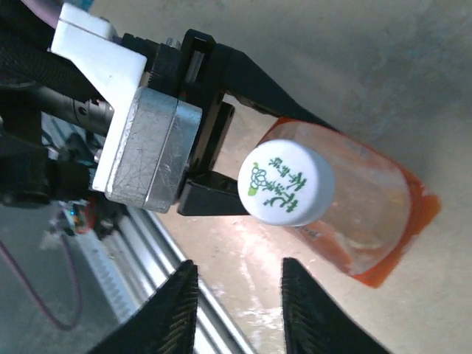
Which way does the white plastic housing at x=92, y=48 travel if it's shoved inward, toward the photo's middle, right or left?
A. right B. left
A. right
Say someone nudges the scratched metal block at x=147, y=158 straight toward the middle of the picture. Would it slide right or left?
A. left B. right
B. right
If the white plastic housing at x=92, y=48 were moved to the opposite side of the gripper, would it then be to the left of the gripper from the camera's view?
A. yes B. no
B. no
